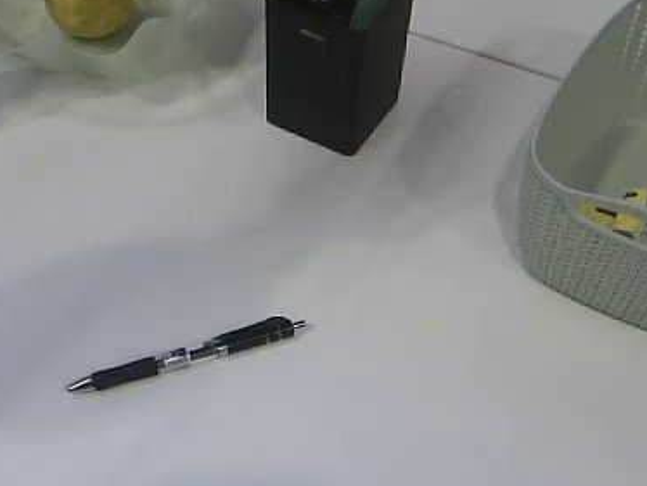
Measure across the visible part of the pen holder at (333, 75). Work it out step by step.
Actual span ≈ 9.5 cm
Edge pixels: (267, 71), (402, 71)
Span in pixels = 402 − 267 = 135 px
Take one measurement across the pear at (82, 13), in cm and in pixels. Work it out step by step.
Actual span ≈ 6.4 cm
Edge pixels: (51, 13), (134, 13)
Span in pixels = 134 − 51 = 83 px
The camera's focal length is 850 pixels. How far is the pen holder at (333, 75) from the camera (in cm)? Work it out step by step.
Depth = focal length × actual span / span in pixels = 850 × 9.5 / 135 = 59.8 cm
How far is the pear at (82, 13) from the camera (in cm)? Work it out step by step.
Depth = focal length × actual span / span in pixels = 850 × 6.4 / 83 = 65.5 cm
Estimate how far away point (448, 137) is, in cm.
61.4
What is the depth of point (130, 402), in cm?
49.7
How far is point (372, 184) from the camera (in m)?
0.59
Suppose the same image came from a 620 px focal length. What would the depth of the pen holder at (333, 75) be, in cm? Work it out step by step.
Depth = focal length × actual span / span in pixels = 620 × 9.5 / 135 = 43.6 cm
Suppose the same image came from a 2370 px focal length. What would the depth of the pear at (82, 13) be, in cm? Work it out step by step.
Depth = focal length × actual span / span in pixels = 2370 × 6.4 / 83 = 182.7 cm
